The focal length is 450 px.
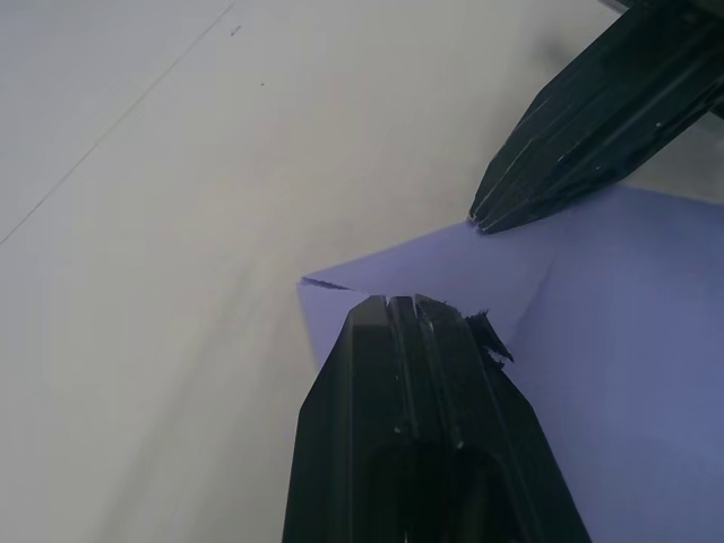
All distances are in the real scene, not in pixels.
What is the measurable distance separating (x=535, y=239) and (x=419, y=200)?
0.114 ft

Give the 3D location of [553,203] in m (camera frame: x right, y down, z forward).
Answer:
(0.048, -0.017, 0.111)

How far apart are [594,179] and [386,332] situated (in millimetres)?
70

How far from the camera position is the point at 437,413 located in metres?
0.059

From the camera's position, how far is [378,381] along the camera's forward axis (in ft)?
0.201

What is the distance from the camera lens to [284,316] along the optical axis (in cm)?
11.9

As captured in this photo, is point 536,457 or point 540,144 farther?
point 540,144

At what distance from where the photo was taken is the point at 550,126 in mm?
104

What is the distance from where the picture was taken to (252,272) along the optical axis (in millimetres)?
129

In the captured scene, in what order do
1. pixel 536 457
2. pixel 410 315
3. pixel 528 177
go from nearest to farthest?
pixel 536 457, pixel 410 315, pixel 528 177

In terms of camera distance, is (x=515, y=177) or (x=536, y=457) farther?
(x=515, y=177)

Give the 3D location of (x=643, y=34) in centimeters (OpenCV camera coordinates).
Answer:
(6.2, -5.2, 9.6)

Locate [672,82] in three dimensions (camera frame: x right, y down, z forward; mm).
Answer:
(67, -41, 95)

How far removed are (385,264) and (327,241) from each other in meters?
0.022

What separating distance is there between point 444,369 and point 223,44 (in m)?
0.215

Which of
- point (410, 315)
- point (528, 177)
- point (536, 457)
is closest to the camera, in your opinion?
point (536, 457)

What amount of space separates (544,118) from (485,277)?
4.1 centimetres

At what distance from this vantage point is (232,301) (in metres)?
0.126

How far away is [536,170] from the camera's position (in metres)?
0.106

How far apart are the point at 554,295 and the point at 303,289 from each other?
6.4cm

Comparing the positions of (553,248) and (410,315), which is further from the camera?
(553,248)

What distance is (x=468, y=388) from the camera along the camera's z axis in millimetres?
61

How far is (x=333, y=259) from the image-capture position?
12.5cm
